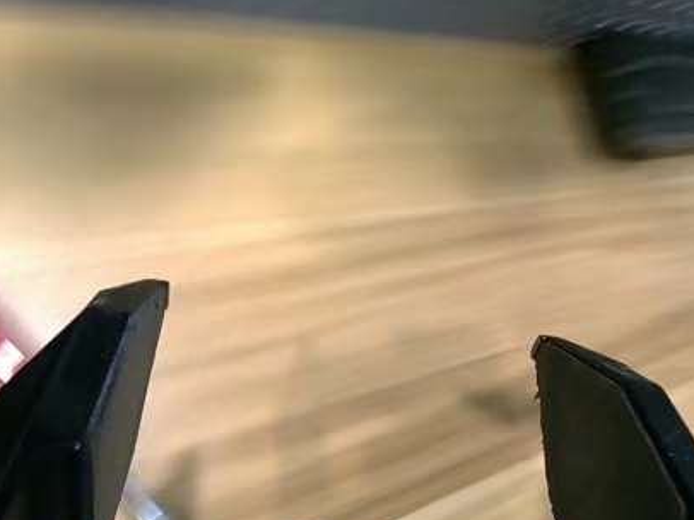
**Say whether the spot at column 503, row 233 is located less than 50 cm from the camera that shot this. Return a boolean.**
true

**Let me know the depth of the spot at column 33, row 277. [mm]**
224 mm

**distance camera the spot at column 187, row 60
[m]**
0.281 m

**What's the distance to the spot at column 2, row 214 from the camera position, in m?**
0.226 m

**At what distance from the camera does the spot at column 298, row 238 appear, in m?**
0.278 m

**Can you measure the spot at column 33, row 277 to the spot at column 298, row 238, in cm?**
10.3 cm

